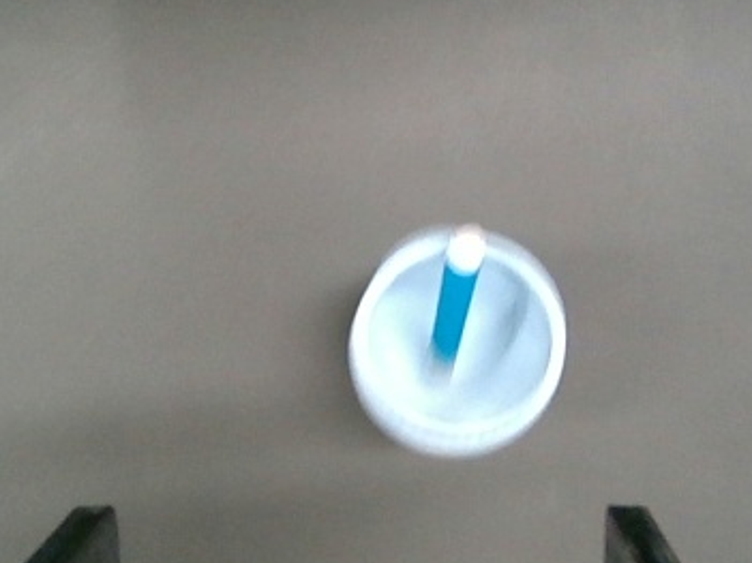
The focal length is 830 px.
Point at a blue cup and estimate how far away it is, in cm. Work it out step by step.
Pixel: (519, 373)
Opposite edges: (407, 446), (510, 240)
Span in the image = sqrt((510 - 407)^2 + (446 - 240)^2) = 230 px
Physical span ≈ 11.1 cm
Depth = focal length * physical span / span in the image = 830 * 11.1 / 230 = 40.1 cm
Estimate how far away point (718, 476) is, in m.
0.469
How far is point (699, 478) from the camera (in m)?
0.469
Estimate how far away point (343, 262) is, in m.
0.455
